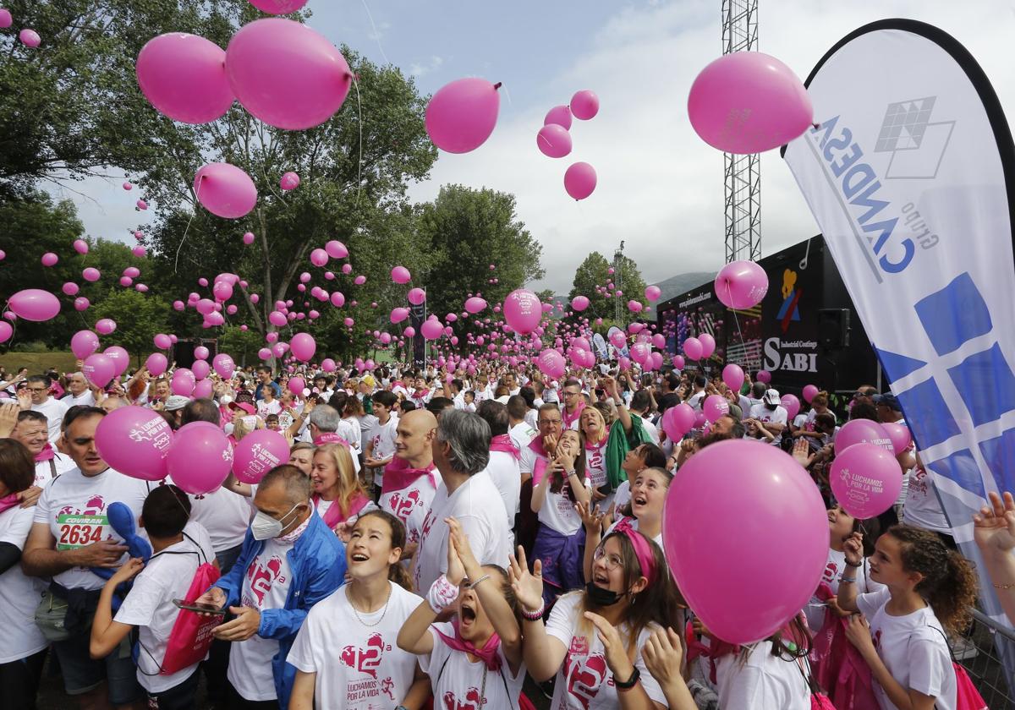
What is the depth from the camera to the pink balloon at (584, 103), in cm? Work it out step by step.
Opposite edges: (584, 89), (584, 121)
Real span parallel to the image plane ≈ 31.5 cm
Span in the image = 121 - 89 = 32 px
Focal length ≈ 540 px
Distance from the camera = focal length * real span / span in the image = 540 * 31.5 / 32 = 531.6 cm
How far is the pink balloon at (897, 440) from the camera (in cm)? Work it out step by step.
Opposite edges: (883, 423), (899, 454)
Real span parallel to the image plane ≈ 29.2 cm
Span in the image = sqrt((899 - 883)^2 + (454 - 423)^2) = 35 px
Distance from the camera = focal length * real span / span in the image = 540 * 29.2 / 35 = 450.5 cm
